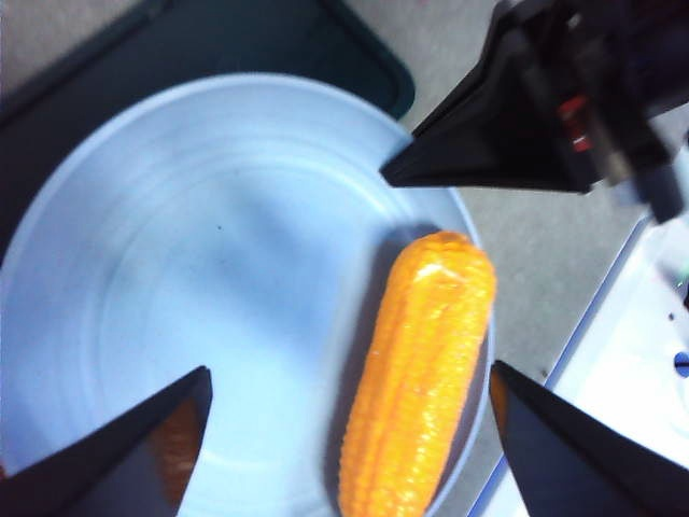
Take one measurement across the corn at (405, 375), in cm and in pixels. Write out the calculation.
Real size ≈ 4.9 cm
Edges: (364, 364), (467, 393)
Size in the image = √((467 − 364)² + (393 − 364)²) = 107 px
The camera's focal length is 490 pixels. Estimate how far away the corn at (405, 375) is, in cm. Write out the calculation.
Depth = focal length × real size / size in the image = 490 × 4.9 / 107 = 22.4 cm
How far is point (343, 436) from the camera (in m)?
0.241
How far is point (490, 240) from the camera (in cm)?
36.4
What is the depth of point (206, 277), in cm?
21.9
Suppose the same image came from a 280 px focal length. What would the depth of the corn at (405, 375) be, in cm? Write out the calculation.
Depth = focal length × real size / size in the image = 280 × 4.9 / 107 = 12.8 cm
